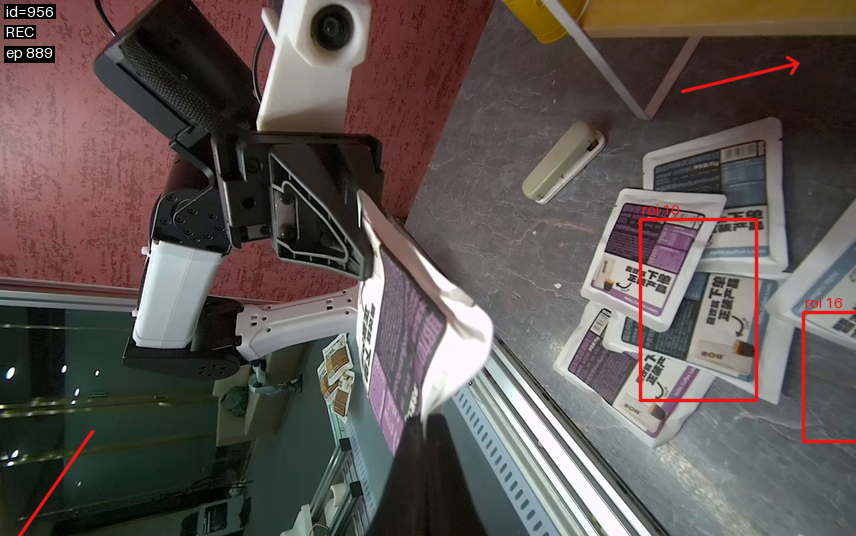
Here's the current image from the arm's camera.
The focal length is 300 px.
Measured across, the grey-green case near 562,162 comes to 4.7cm.
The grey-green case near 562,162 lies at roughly 37.3cm from the camera.
